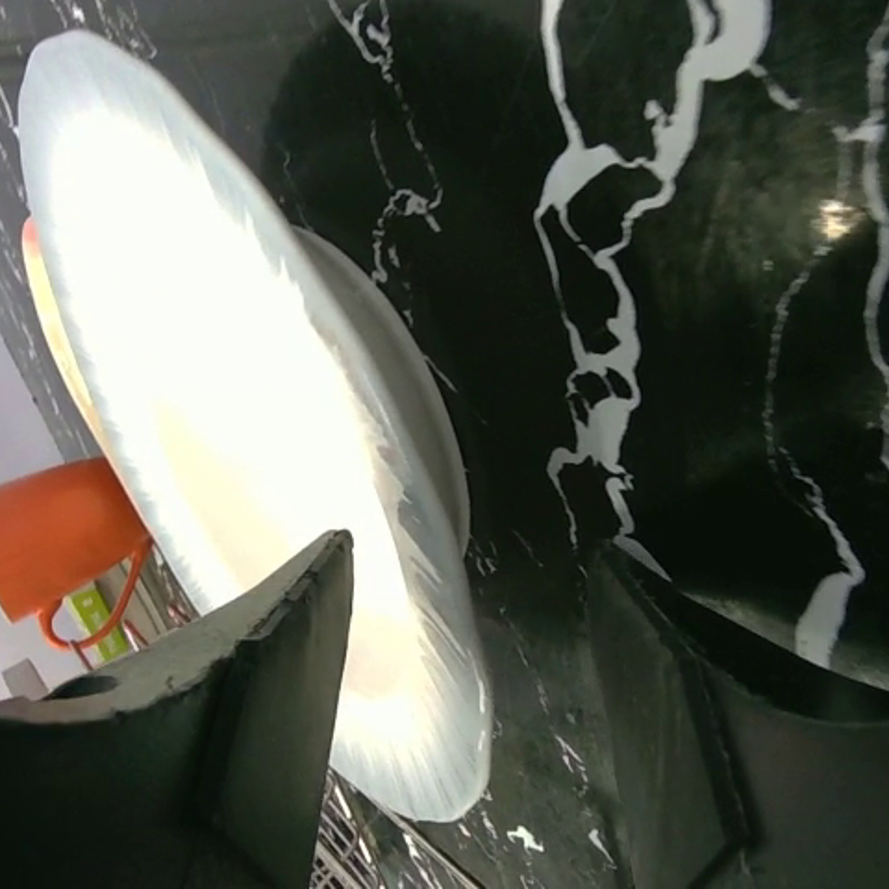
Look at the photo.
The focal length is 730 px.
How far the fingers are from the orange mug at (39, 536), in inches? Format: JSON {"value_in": 15.0}
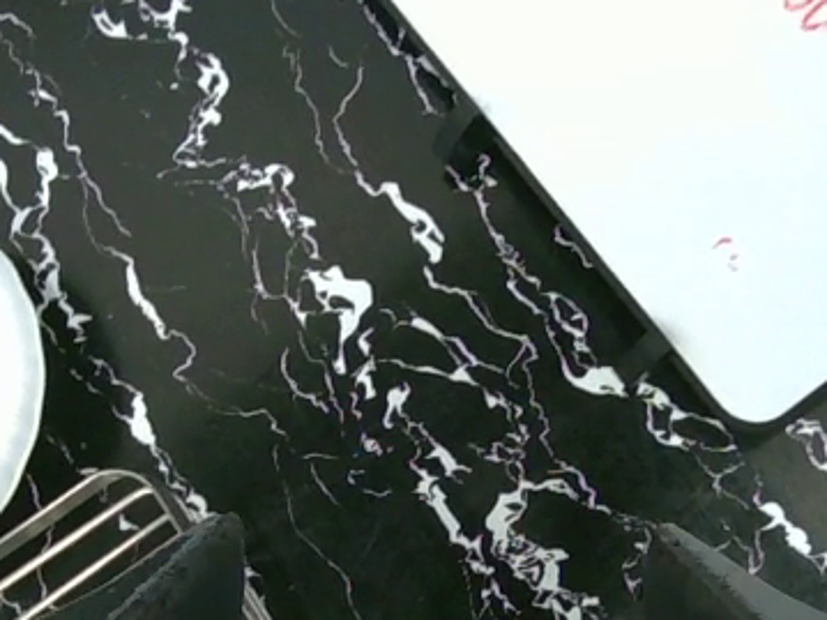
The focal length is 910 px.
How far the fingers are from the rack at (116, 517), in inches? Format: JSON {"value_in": 14.2}
